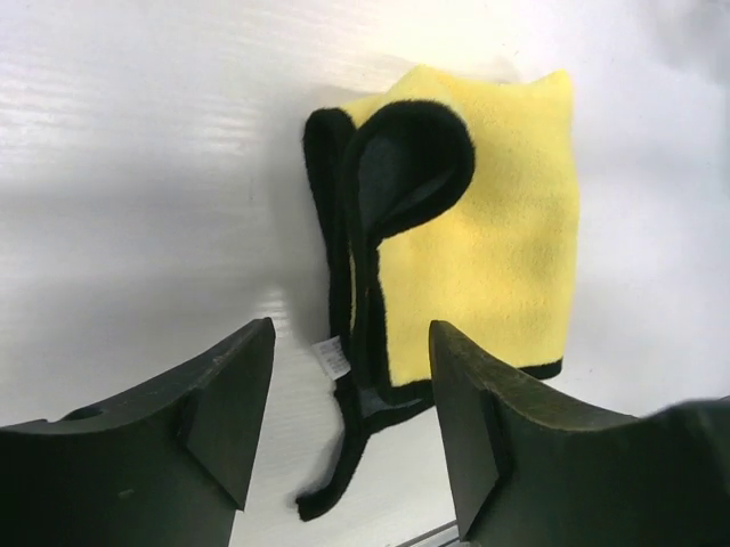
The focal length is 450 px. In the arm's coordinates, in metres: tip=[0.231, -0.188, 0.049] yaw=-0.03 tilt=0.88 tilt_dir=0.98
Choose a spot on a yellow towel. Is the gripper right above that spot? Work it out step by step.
Yellow towel: pixel (445, 187)
Going straight down, the gripper lands at: (298, 304)
Gap right in the image ≈ 0.040 m
Gap up in the image ≈ 0.047 m
Image right, in the arm's axes = (cos(yaw), sin(yaw)) = (cos(-0.03), sin(-0.03)) = (1.000, -0.030)
Image up, in the arm's axes = (-sin(yaw), cos(yaw)) = (0.030, 1.000)
Move = gap right × image right + gap up × image up = 0.040 × (1.000, -0.030) + 0.047 × (0.030, 1.000) = (0.041, 0.046) m
New position = tip + move = (0.231, -0.188) + (0.041, 0.046) = (0.272, -0.142) m
Distance to move = √(0.041² + 0.046²) = 0.062 m
Lined up (within 0.02 m)? 0.062 ≥ 0.02, so no
